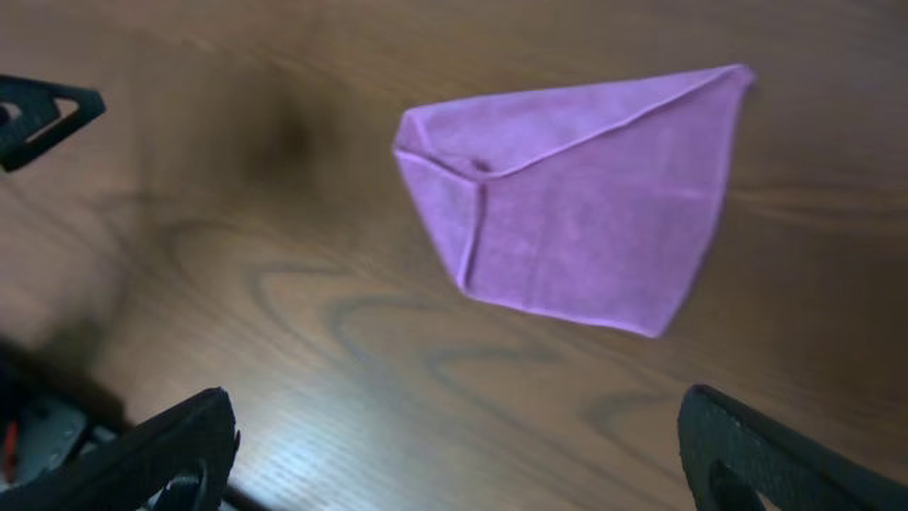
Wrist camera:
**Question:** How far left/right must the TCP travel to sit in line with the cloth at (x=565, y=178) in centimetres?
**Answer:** right: 10.4 cm

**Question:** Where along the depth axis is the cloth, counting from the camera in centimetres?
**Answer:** 42.3 cm

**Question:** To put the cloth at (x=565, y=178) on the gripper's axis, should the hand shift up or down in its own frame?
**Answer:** down

